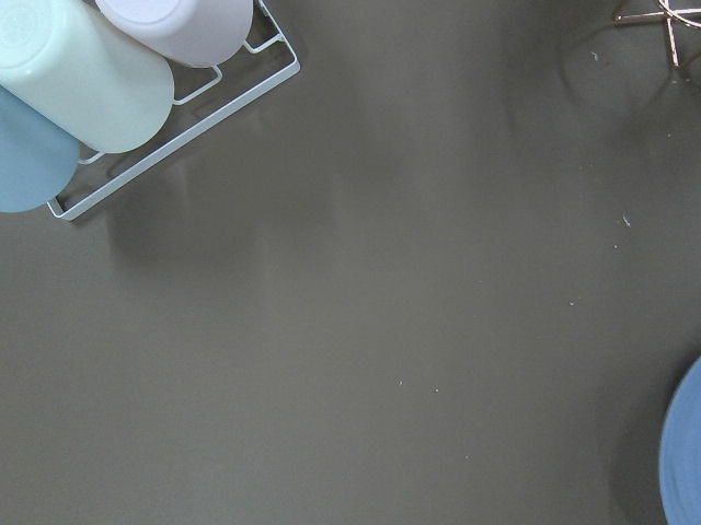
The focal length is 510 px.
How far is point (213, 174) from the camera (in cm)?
40.8
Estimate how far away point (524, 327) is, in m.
0.38
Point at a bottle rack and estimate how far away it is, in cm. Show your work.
Location: (103, 174)
Edge pixels: (64, 219), (282, 31)
Size in the image = sqrt((282 - 64)**2 + (219 - 31)**2) = 288 px
Real size ~ 23.2 cm
Depth = focal length * real size / size in the image = 510 * 23.2 / 288 = 41.1 cm
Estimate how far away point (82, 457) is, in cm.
39.9
